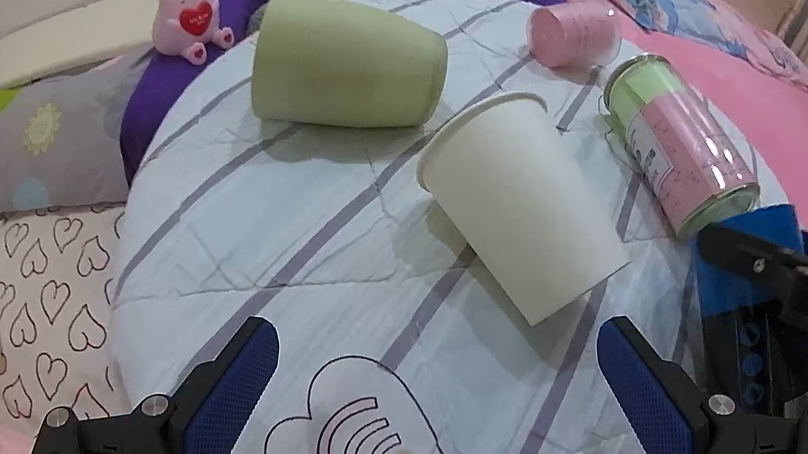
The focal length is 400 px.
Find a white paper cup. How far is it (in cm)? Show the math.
Pixel: (519, 202)
Edges: (461, 111), (581, 295)
Apparent span = √((581 − 461)² + (295 − 111)²) = 220 px
Real span ≈ 8.9 cm
Depth = focal length × real span ÷ apparent span = 400 × 8.9 ÷ 220 = 16.2 cm
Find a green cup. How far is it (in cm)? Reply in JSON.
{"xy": [347, 69], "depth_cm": 19.8}
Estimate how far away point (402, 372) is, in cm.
15.3
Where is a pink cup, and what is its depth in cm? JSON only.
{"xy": [574, 34], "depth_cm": 30.4}
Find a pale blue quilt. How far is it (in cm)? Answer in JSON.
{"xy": [328, 299], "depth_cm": 16.7}
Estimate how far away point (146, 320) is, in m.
0.14
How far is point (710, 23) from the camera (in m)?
1.02
